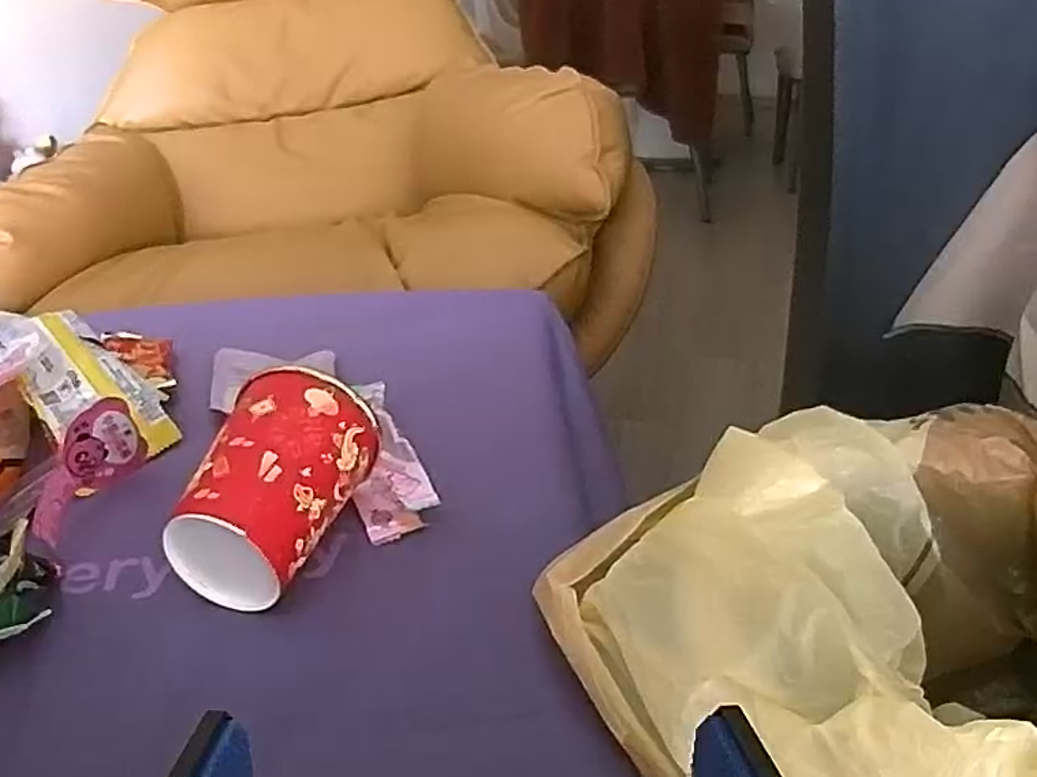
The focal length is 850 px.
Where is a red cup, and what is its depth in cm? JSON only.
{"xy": [291, 455], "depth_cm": 31.5}
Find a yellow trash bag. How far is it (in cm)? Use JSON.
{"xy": [983, 646], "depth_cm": 31.1}
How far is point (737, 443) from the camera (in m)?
0.325
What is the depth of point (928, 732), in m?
0.190
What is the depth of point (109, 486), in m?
0.398
